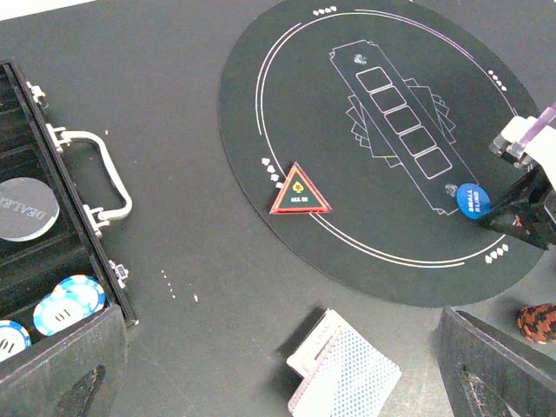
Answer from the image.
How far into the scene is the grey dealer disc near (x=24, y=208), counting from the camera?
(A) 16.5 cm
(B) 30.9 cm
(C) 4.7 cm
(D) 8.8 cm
B
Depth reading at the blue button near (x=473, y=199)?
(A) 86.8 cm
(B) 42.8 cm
B
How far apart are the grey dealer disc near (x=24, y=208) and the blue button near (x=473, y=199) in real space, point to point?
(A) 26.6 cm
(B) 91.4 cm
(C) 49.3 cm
C
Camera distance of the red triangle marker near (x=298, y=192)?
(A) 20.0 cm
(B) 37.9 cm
B
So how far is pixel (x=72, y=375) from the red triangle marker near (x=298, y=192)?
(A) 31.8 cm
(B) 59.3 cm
A
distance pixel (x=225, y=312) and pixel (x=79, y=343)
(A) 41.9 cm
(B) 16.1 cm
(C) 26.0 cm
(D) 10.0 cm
C
